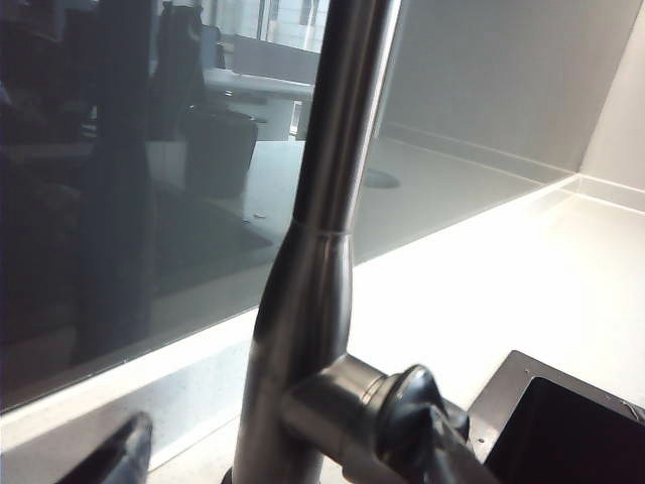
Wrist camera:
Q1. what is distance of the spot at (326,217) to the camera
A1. Around 17.0 cm.

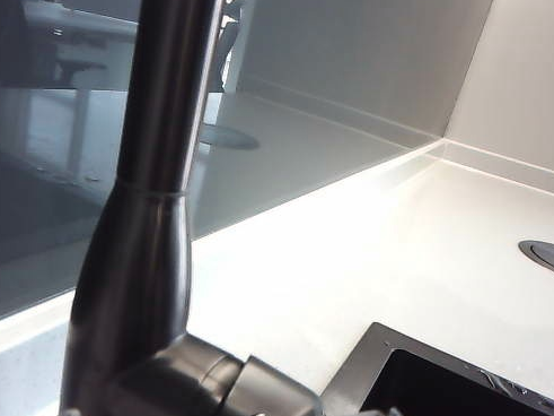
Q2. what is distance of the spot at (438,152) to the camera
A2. Around 125.8 cm.

